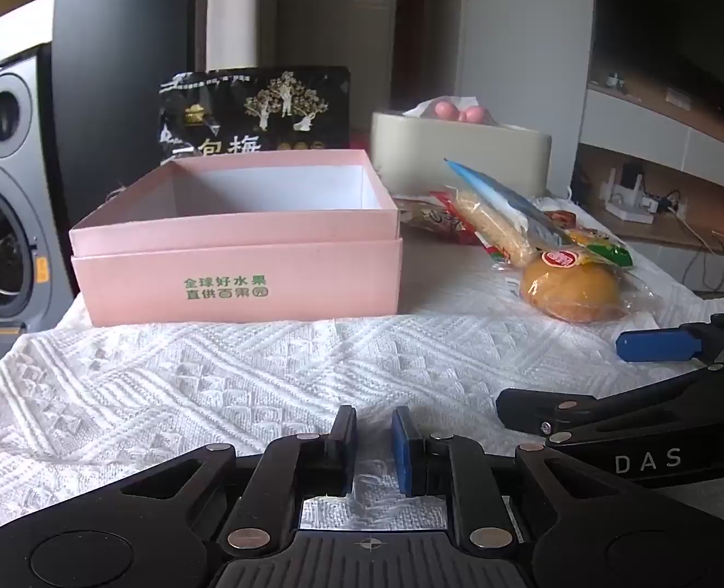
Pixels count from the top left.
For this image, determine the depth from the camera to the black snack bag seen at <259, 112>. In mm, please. 440
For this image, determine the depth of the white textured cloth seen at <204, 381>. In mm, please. 181
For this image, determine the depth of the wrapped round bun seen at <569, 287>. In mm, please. 227
